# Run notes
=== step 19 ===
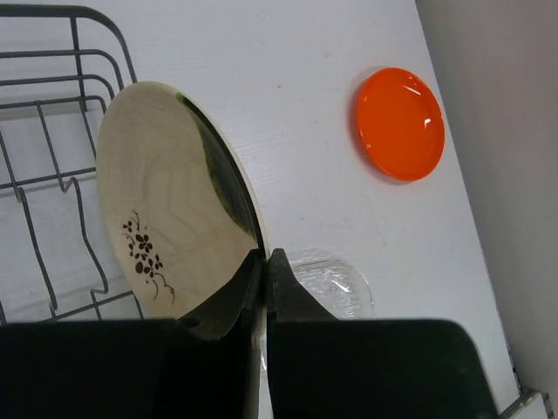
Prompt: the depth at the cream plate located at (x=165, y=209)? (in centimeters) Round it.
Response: About 20 centimeters

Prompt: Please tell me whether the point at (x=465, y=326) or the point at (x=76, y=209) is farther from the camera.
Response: The point at (x=465, y=326)

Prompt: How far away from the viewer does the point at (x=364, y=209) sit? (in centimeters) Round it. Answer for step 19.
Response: About 43 centimeters

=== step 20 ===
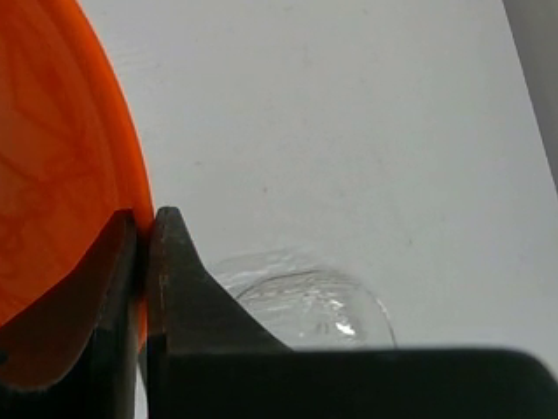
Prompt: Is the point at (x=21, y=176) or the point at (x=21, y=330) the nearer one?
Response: The point at (x=21, y=330)

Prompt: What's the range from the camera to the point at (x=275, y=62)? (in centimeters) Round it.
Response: About 43 centimeters

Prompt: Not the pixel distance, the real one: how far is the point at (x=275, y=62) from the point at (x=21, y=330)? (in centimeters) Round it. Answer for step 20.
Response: About 36 centimeters

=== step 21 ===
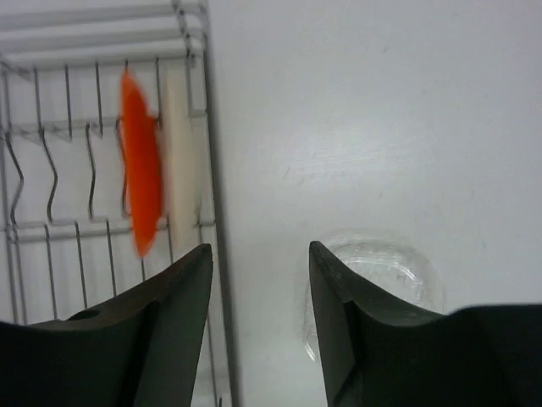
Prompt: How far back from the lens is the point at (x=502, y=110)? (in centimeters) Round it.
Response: About 35 centimeters

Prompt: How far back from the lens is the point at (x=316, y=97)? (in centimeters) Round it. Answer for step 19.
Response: About 41 centimeters

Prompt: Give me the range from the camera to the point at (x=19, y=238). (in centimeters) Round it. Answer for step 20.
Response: About 19 centimeters

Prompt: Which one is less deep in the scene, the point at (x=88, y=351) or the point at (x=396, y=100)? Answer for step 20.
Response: The point at (x=88, y=351)

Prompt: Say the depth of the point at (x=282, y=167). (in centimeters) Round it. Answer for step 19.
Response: About 39 centimeters

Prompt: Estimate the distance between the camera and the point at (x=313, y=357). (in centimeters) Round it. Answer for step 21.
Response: About 35 centimeters

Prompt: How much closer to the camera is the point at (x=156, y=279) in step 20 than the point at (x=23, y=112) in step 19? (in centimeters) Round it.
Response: 18 centimeters

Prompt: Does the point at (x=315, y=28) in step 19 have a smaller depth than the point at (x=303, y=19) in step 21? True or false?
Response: False

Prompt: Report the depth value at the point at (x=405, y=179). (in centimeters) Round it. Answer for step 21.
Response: About 35 centimeters

